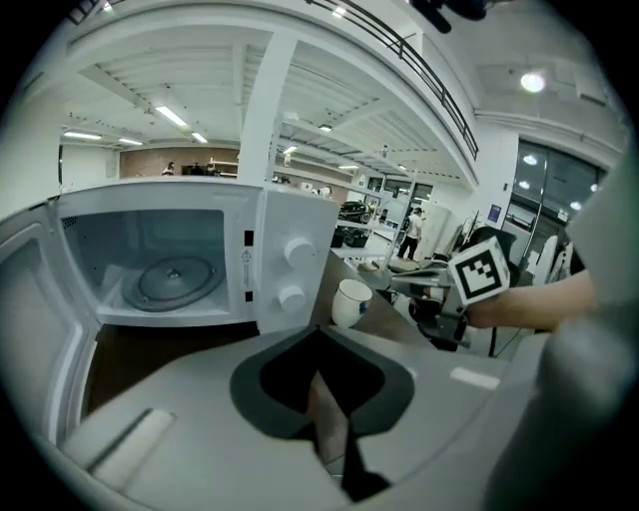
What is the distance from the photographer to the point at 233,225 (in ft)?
0.554

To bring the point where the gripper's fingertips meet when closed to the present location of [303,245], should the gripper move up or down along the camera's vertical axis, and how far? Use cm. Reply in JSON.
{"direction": "up", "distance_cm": 6.6}

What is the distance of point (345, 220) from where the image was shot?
1.735 meters

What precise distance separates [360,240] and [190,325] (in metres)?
2.102

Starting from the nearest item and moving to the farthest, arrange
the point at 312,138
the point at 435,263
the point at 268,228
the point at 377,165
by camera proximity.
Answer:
1. the point at 268,228
2. the point at 435,263
3. the point at 312,138
4. the point at 377,165

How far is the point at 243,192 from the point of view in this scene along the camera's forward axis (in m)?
0.154

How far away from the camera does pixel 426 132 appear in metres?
1.530

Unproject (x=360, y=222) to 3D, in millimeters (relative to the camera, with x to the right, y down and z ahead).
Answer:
(523, -404, 1752)

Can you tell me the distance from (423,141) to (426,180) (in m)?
2.516

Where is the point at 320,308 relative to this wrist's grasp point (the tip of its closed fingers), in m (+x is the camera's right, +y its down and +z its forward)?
(0.001, 0.076, 0.243)

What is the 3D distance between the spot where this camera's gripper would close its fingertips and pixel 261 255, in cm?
11.3

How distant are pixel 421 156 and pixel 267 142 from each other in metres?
3.761

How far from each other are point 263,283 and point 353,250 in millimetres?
1961

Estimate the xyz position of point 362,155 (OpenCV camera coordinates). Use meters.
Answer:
(0.524, -1.161, 1.514)

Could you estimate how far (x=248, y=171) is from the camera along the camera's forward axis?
96.6 cm

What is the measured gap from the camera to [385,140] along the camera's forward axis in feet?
8.980

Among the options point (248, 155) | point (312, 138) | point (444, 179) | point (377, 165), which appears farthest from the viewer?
point (444, 179)

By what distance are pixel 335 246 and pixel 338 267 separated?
1434mm

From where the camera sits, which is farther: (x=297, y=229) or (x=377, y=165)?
(x=377, y=165)

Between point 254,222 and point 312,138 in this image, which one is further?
point 312,138

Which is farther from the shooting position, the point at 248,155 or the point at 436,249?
the point at 436,249

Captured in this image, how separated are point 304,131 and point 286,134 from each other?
13.06 inches

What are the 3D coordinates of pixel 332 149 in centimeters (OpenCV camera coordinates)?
(19.0, -130.4, 161.6)

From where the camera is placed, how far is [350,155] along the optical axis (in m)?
1.673

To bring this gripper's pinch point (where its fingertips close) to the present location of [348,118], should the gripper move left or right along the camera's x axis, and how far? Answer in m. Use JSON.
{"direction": "right", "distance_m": 0.539}

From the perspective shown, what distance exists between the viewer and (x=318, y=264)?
0.211 meters

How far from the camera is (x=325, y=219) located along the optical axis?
18.1 cm
